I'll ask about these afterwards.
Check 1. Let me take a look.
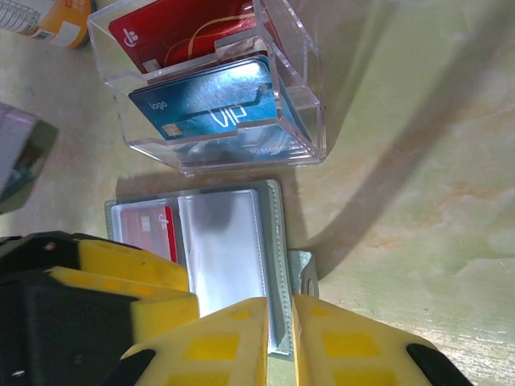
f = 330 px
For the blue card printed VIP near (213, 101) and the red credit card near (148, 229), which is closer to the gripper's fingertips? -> The blue card printed VIP.
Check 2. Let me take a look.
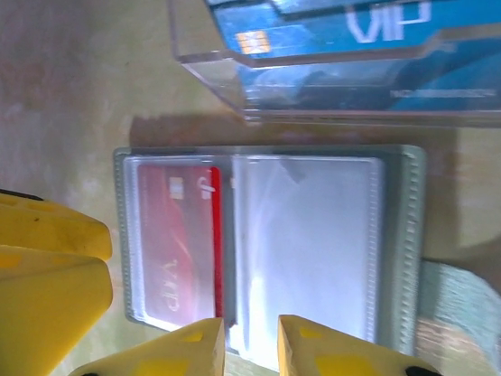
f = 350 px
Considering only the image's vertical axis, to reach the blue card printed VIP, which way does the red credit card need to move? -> Up.
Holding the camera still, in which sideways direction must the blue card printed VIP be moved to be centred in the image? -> Left.
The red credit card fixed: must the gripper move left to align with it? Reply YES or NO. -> YES.
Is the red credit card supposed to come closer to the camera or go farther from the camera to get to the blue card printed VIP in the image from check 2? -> Closer.
